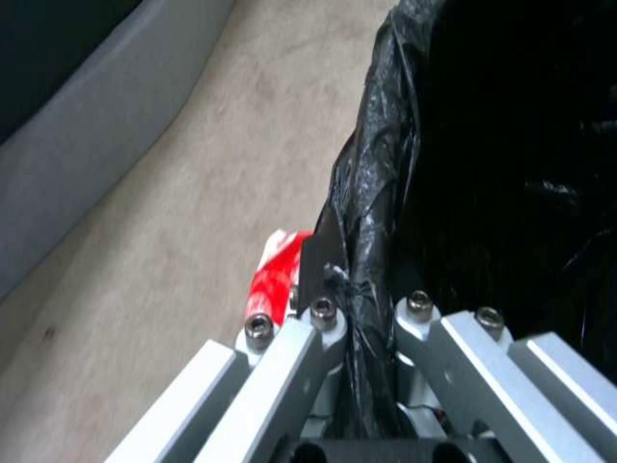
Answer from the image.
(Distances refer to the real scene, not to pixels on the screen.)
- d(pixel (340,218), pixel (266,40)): 87.7 cm
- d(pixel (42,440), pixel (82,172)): 35.7 cm
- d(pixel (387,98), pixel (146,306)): 52.3 cm
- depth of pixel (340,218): 12.8 cm
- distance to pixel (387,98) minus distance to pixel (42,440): -32.1 cm
